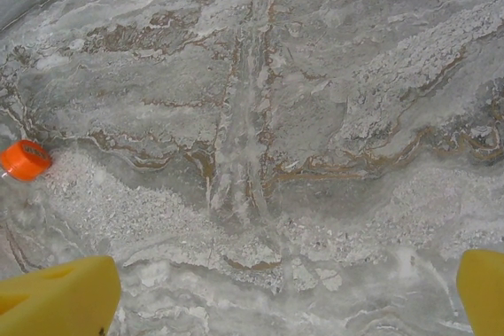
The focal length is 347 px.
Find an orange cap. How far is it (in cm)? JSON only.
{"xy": [26, 160], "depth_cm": 26.6}
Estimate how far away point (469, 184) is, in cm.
20.3
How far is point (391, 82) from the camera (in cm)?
23.1
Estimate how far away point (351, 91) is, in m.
0.24
